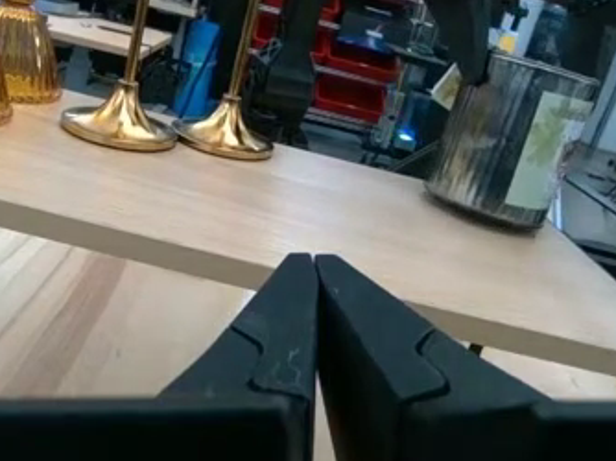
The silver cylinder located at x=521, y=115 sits 26.2 centimeters from the gripper's fingertips.
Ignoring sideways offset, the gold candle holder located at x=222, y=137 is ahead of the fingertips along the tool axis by 25.8 centimeters.
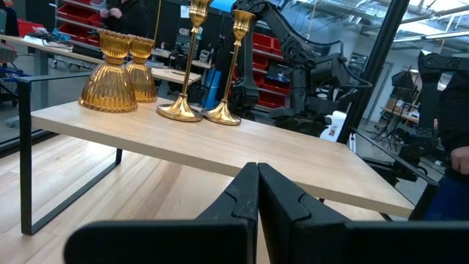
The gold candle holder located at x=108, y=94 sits 25.4 centimeters from the gripper's fingertips.
